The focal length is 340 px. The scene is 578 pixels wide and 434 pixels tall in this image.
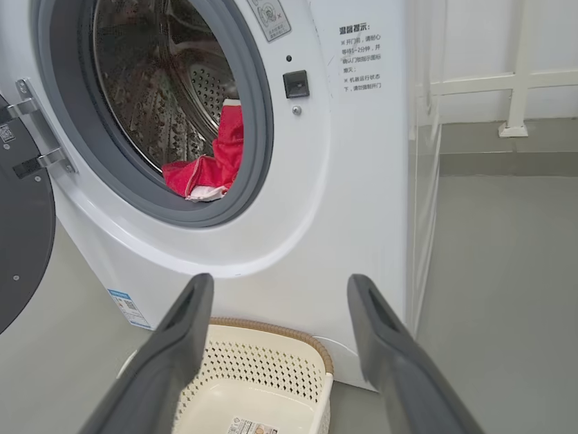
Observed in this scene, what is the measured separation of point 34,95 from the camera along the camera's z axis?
459 millimetres

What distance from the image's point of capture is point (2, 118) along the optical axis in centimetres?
43.7

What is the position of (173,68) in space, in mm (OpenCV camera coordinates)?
(-247, -314, 748)

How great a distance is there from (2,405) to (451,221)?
110.4 cm

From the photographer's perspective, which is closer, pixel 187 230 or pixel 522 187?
pixel 187 230

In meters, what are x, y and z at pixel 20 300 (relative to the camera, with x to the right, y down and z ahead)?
(-0.401, 0.122, 0.467)

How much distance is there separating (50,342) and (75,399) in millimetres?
240

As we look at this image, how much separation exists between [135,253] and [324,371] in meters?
0.348

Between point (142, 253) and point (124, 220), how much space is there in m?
0.059

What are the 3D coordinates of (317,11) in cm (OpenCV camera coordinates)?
(2.0, -14.8, 26.3)

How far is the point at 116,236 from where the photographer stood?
54.1 cm

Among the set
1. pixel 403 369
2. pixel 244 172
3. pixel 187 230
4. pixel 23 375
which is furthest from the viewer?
pixel 23 375

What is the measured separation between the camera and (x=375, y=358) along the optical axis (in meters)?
0.079

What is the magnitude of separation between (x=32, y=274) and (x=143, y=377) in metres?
0.550

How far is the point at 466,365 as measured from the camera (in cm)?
52.6

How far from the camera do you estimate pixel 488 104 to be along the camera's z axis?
113.2 cm

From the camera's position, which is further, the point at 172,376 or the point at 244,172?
the point at 244,172

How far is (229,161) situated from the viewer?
0.479 m

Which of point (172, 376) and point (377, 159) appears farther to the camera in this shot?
point (377, 159)

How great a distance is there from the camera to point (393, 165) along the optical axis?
0.984 ft

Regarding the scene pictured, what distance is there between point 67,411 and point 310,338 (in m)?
0.511

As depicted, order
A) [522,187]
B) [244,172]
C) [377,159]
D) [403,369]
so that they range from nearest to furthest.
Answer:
[403,369]
[377,159]
[244,172]
[522,187]

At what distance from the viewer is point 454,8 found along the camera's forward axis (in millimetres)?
1055
